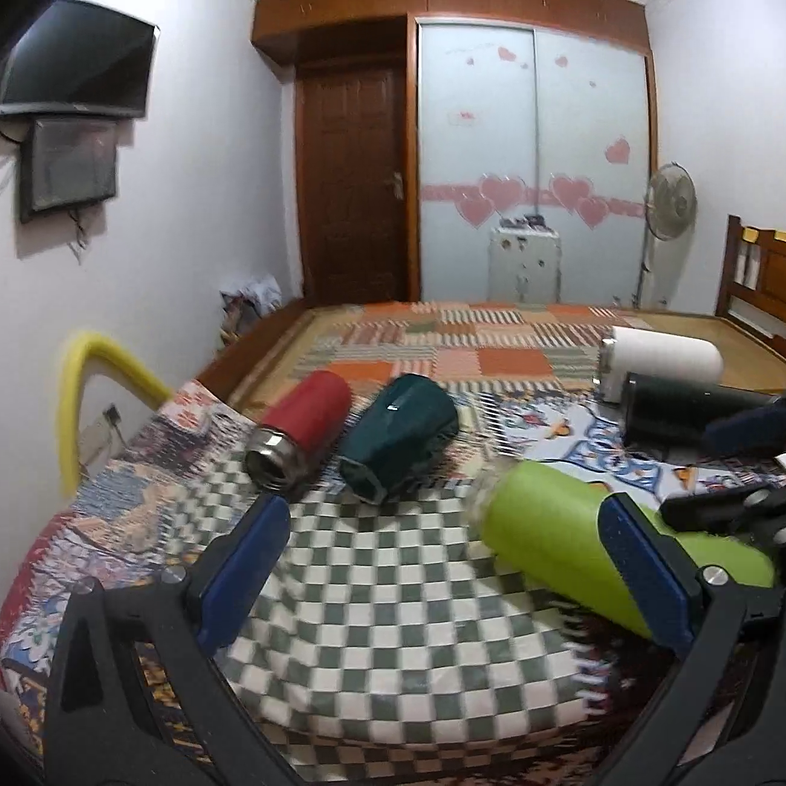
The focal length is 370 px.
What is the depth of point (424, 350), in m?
1.004
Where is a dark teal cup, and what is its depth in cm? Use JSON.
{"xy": [399, 440], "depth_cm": 24.6}
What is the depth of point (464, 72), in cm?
156.8
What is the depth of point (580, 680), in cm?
13.3
